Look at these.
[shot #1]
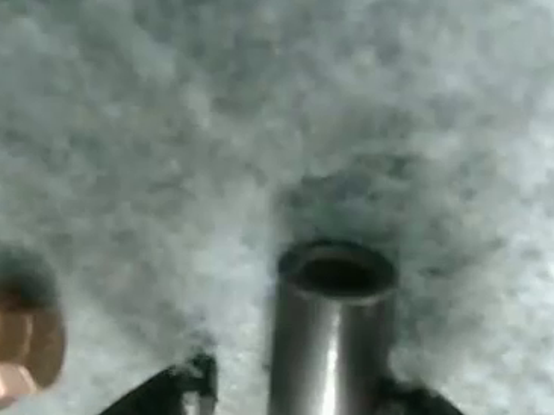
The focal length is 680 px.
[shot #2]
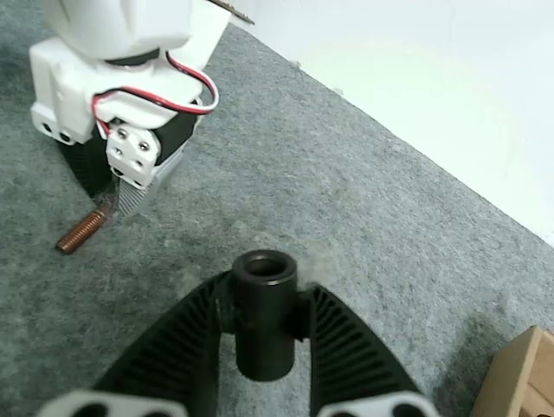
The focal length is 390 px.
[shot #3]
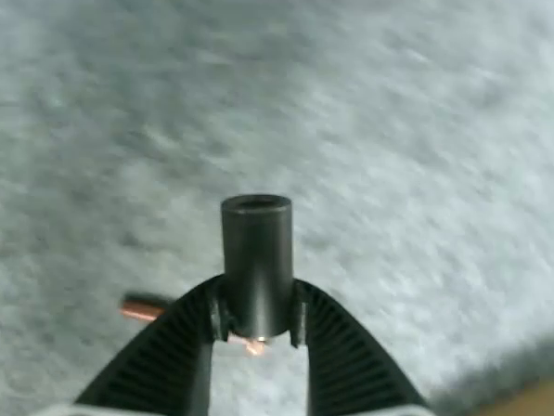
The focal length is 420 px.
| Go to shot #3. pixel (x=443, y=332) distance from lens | 21.9cm. |
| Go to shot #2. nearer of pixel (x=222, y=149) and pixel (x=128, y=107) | Pixel (x=128, y=107). |
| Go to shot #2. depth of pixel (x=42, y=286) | 19.0cm. |
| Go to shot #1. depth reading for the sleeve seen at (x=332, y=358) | 9.3cm. |
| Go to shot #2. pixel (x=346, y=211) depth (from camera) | 32.1cm. |
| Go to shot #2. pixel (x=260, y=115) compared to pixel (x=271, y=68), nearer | Pixel (x=260, y=115). |
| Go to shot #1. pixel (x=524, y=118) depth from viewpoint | 9.4cm. |
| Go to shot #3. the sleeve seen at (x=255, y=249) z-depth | 11.1cm. |
